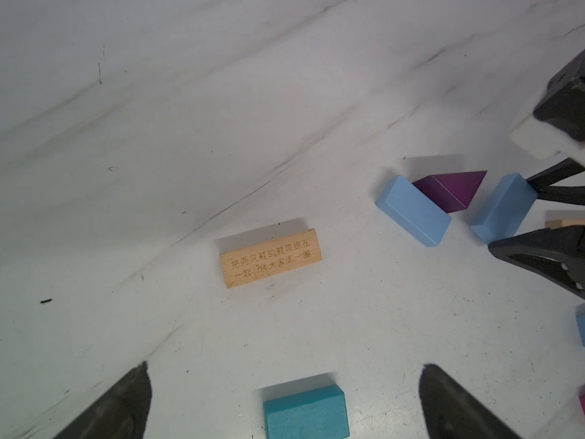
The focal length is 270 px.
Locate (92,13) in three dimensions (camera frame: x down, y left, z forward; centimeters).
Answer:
(-14.8, 15.4, 19.7)

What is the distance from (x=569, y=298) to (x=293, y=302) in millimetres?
285

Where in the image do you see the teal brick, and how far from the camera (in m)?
(305,420), 0.192 m

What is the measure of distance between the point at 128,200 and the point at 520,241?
29.0 centimetres

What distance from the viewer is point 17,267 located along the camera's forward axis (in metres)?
0.165

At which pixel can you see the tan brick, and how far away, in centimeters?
(271, 258), 19.9 centimeters

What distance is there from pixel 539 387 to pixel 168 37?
435 mm

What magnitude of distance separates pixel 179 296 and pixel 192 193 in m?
0.072

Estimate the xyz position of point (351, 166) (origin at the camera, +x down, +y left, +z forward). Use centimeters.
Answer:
(-4.3, -5.0, 24.1)

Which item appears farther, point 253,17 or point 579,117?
point 253,17

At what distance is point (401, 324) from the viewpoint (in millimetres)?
235

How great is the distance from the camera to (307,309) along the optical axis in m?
0.215

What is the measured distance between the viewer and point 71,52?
19.0 cm

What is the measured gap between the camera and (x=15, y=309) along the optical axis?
16.2 centimetres

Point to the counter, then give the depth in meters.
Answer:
(46,190), 0.174 meters

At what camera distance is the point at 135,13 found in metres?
0.206

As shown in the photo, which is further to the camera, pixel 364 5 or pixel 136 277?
pixel 364 5

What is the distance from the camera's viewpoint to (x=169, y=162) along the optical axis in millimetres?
199

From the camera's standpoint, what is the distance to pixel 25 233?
0.551ft

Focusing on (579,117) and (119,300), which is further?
(119,300)
